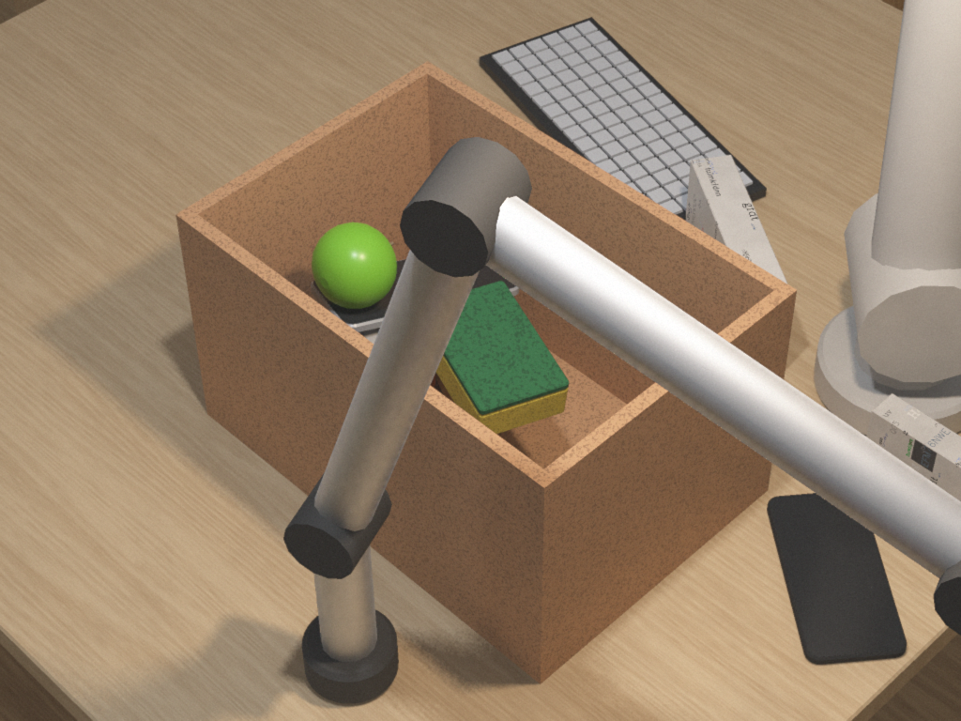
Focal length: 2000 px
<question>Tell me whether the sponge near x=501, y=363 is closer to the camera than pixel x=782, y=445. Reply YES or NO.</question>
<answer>NO</answer>
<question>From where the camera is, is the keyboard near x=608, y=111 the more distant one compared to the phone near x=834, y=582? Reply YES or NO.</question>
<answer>YES</answer>
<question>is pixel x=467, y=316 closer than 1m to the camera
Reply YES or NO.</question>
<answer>NO</answer>
